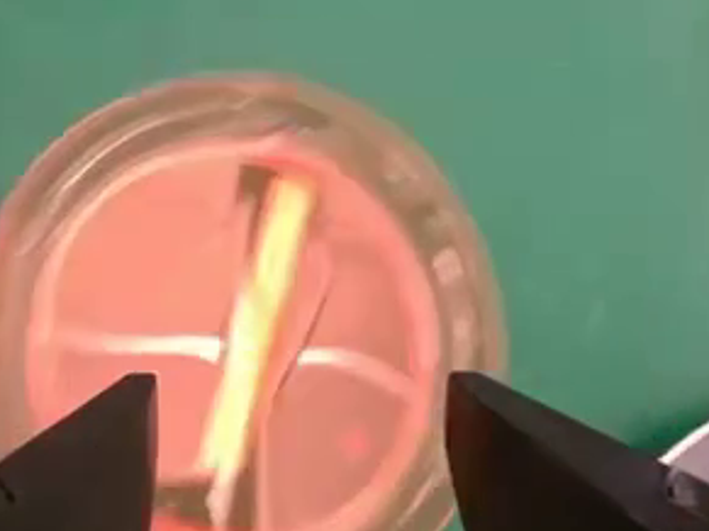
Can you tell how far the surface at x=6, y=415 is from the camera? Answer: Approximately 19.4 cm.
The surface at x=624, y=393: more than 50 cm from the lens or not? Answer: no
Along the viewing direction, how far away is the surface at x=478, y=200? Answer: The camera is 27.7 cm from the surface at x=478, y=200.
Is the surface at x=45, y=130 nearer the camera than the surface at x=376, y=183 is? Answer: yes
